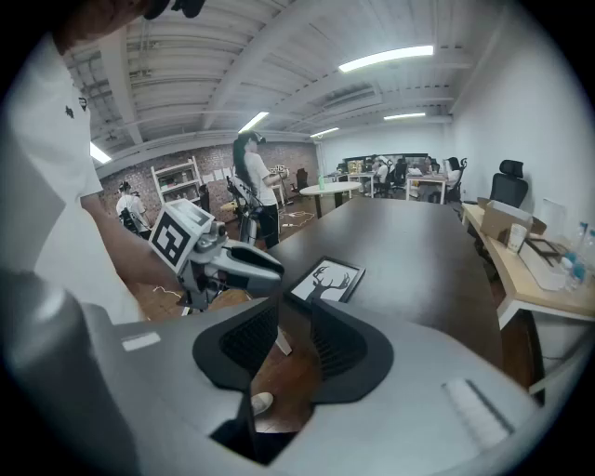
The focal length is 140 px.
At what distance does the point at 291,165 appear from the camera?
4473 mm

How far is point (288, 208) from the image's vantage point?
3669 millimetres

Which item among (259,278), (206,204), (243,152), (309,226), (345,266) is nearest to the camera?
(259,278)

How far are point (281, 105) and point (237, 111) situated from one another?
96.9cm

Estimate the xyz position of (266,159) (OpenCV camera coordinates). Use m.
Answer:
(-0.928, -2.252, 3.769)

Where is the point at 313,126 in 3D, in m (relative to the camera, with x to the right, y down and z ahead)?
(0.515, -3.601, 3.934)

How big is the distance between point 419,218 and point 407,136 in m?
4.544

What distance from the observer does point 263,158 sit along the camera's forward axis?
369.1 cm

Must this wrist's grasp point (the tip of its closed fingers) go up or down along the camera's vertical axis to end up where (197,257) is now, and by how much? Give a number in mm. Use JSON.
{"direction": "up", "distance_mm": 27}

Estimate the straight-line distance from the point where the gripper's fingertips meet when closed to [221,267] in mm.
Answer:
108

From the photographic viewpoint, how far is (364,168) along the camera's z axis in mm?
3587

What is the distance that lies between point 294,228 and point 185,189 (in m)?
2.423

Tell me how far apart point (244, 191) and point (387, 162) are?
3.590m

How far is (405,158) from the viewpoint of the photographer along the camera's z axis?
11.027 ft

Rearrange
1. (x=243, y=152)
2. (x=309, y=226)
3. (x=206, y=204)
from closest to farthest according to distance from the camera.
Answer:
(x=309, y=226) < (x=243, y=152) < (x=206, y=204)

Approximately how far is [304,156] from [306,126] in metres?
1.108

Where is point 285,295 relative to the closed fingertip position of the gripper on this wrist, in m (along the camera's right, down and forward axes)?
(-0.025, 0.100, 0.242)

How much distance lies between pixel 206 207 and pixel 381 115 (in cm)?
508.8

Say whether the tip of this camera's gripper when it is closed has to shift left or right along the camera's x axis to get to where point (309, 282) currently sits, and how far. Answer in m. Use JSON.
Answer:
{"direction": "right", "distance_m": 0.037}

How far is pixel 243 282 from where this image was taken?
0.596ft

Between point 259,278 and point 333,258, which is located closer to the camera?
point 259,278

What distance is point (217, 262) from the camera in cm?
16.3

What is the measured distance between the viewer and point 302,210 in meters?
3.327

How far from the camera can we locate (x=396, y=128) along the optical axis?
3.075 m

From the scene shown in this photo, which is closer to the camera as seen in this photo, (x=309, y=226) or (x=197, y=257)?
(x=197, y=257)

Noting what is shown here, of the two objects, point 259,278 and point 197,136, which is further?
point 197,136

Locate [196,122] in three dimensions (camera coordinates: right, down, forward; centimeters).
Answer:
(-209.1, -235.4, 204.4)
